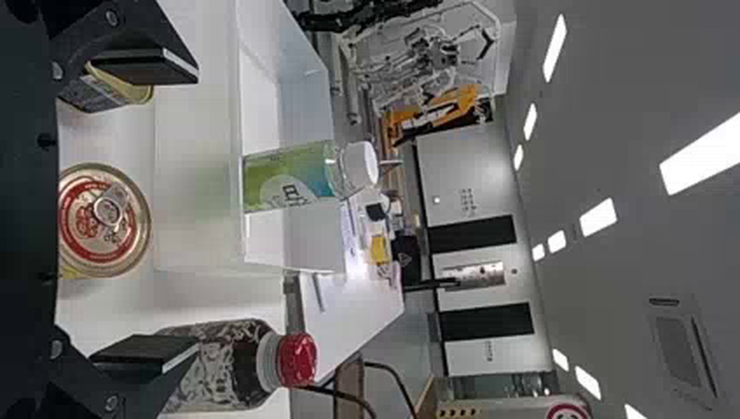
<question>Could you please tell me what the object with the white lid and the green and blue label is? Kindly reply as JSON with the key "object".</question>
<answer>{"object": "bottle"}</answer>
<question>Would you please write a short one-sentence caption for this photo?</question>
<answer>A sideways view from a robot's gripper shows drinks and cans around a white box in a lab-like room.</answer>
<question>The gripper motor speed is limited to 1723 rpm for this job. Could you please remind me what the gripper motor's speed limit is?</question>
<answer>1723 rpm</answer>
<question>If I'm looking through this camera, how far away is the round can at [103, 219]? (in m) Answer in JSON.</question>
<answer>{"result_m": 0.25}</answer>
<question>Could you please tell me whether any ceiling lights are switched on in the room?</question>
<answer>Yes, several ceiling lights are switched on.</answer>
